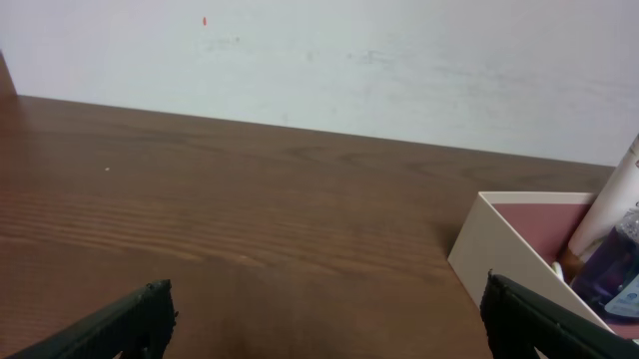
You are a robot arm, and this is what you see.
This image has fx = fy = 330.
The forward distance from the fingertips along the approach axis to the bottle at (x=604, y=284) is 15.0 cm.
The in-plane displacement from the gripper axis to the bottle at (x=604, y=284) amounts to 25.7 cm to the right and 14.2 cm down.
